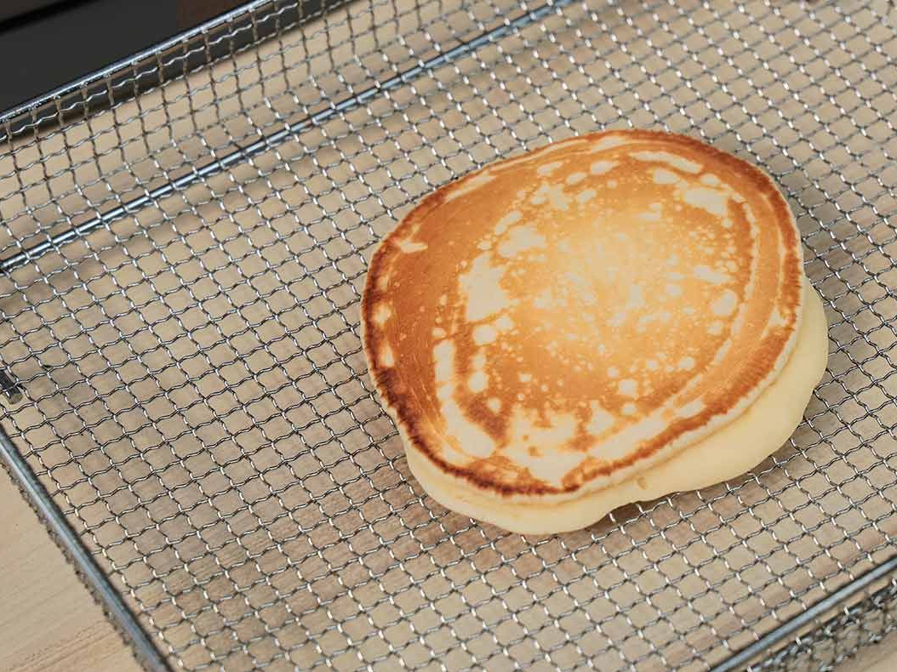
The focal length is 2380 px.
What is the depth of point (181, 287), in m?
0.693
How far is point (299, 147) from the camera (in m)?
0.735
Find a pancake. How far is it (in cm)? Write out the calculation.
Location: (587, 326)
Edge pixels: (380, 395), (797, 253)
Size in pixels = sqrt((797 - 380)^2 + (395 - 253)^2) = 441 px
Actual size: about 12.0 cm
Depth = focal length * actual size / size in pixels = 2380 * 12.0 / 441 = 64.8 cm
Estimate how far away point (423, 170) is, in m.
0.727
